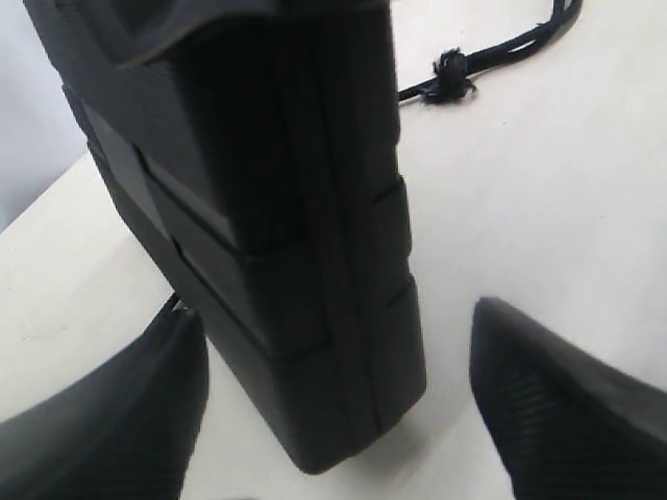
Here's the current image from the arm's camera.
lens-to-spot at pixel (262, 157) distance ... 11.5 centimeters
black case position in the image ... (280, 241)
